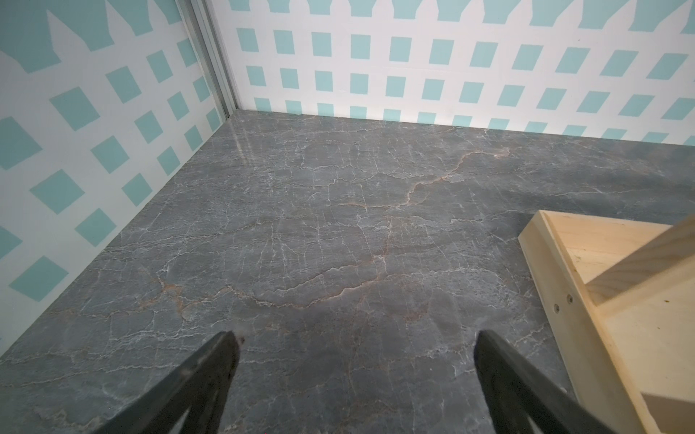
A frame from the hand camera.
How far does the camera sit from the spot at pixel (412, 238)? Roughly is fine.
243 mm
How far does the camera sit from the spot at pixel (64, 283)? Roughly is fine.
230 mm
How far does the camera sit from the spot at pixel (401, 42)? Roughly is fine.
356 mm
